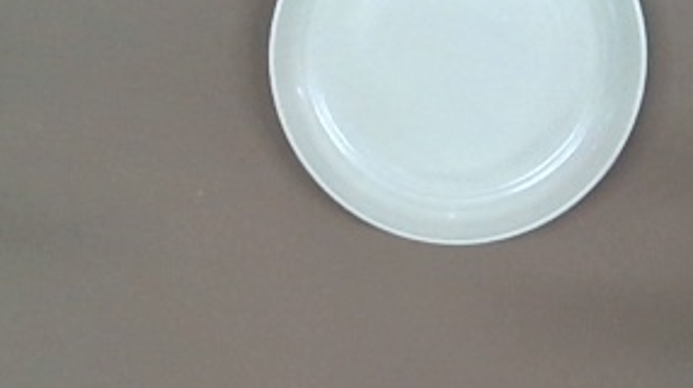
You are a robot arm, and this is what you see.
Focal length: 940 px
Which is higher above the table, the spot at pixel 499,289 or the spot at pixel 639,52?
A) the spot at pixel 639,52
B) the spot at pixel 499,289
A
